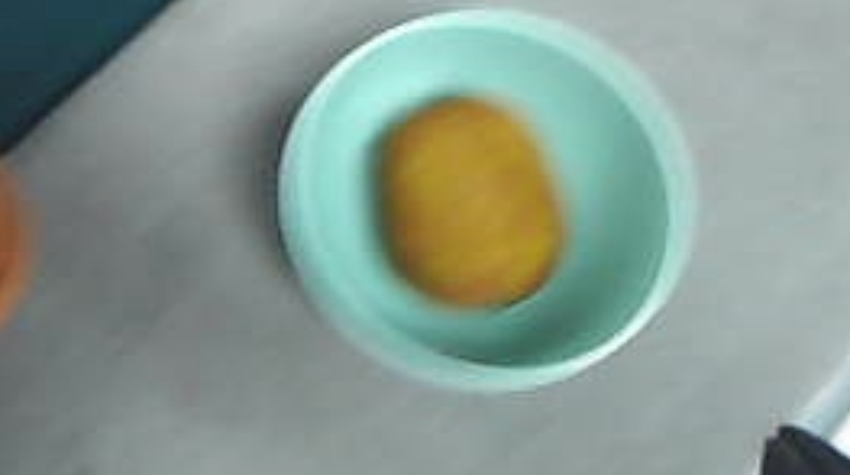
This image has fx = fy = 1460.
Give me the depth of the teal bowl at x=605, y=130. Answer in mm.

About 477 millimetres from the camera.

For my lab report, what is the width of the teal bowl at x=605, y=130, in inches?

I'd estimate 4.8 inches.

